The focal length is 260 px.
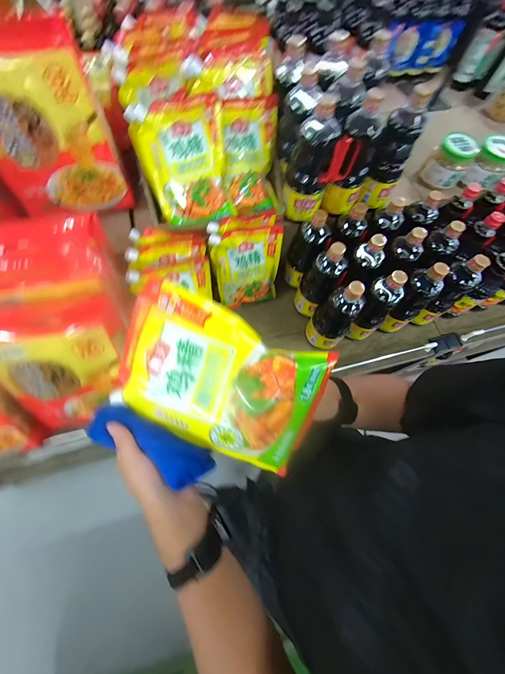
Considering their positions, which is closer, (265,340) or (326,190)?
(326,190)

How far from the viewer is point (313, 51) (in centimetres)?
73.5

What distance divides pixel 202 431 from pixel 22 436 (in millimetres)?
500

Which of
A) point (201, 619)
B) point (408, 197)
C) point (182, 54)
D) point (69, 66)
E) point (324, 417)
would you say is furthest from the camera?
point (408, 197)

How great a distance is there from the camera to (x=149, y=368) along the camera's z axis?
328 millimetres

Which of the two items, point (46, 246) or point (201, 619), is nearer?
point (201, 619)

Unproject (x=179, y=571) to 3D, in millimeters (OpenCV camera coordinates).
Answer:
(-79, 253, 285)

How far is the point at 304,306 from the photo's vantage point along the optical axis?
2.508ft

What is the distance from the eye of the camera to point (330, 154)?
602 mm

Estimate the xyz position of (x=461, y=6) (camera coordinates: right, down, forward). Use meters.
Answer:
(0.684, -1.082, 0.867)

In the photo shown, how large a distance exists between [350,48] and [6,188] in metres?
1.03

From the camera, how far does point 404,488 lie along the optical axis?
0.26m

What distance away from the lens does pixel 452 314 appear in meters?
0.82

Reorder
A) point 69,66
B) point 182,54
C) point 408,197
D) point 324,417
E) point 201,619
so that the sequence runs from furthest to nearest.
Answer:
1. point 408,197
2. point 182,54
3. point 69,66
4. point 324,417
5. point 201,619

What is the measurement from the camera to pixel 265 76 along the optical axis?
1.891ft

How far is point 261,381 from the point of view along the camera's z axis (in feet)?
1.01

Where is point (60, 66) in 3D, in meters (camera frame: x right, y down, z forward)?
(-0.333, -0.470, 0.460)

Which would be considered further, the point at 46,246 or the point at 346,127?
the point at 346,127

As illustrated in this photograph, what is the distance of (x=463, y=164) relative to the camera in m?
0.75

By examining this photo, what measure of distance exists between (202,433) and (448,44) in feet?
4.99

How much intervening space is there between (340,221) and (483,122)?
775 mm

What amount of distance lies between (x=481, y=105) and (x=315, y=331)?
1.16 m
